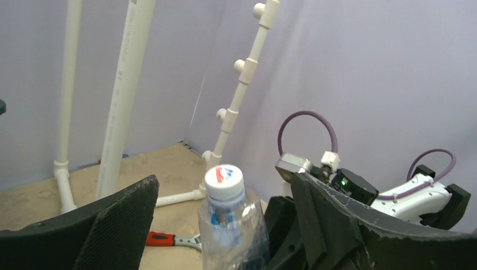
the white cap at (224, 176) less than 9.7 cm from the end effector fingertips yes
